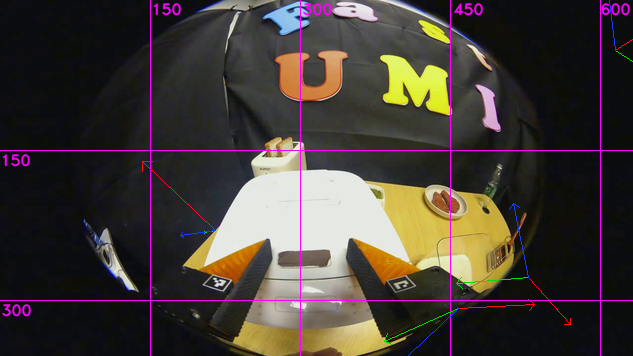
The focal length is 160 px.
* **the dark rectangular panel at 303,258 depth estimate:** 0.156 m
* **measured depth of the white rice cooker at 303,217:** 0.217 m
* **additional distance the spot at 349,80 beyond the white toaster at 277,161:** 0.083 m
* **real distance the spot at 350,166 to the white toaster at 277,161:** 0.380 m
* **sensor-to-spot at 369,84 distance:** 0.487 m
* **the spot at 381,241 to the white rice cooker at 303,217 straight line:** 0.111 m
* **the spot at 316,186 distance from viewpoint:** 0.278 m
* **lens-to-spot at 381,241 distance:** 0.166 m
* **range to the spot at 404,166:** 0.630 m
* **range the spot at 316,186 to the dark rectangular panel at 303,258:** 0.149 m
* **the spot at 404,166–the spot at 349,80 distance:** 0.480 m
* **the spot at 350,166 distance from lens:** 0.692 m
